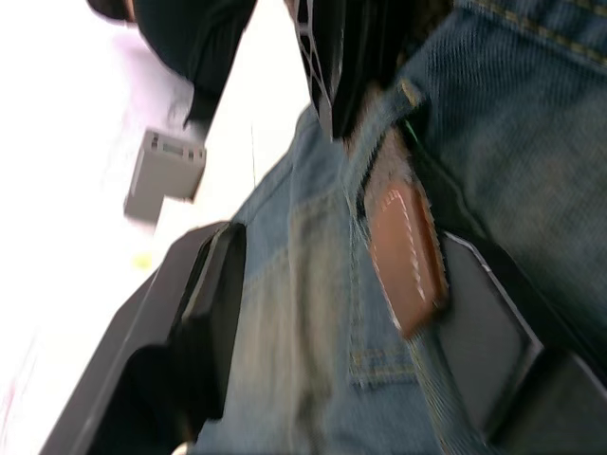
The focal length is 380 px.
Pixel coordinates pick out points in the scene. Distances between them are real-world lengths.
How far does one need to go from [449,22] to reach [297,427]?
16.4 cm

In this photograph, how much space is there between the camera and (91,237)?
0.671 meters

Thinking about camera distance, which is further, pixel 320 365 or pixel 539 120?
pixel 320 365

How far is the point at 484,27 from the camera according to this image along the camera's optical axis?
9.4cm

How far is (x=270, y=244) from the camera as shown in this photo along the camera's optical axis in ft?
0.851

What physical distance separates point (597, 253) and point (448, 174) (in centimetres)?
3.8

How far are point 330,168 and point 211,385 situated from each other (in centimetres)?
15.0

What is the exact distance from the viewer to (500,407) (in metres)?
0.062

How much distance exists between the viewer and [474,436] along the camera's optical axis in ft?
0.256

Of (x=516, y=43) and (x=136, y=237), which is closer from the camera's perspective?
(x=516, y=43)

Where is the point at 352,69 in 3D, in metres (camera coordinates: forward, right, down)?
(0.121, 0.017, -0.051)

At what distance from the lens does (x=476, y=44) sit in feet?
0.313

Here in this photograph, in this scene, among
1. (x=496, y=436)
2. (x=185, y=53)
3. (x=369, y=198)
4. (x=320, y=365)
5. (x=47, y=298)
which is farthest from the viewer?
(x=185, y=53)

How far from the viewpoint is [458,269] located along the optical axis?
7.2 centimetres

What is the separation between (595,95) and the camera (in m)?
0.080

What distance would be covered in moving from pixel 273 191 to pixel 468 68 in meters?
0.189

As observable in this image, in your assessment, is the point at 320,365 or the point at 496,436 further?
the point at 320,365

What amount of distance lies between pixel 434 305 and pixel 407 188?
33 millimetres

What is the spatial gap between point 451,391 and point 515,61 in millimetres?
82

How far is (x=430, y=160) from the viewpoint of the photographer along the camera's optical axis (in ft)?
0.356

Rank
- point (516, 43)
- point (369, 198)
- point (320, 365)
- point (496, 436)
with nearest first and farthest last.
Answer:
point (496, 436), point (516, 43), point (369, 198), point (320, 365)

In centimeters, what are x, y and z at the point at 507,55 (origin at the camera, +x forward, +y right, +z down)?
(9.2, 5.2, -4.3)

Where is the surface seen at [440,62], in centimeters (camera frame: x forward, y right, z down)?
(10.2, 3.9, -4.5)
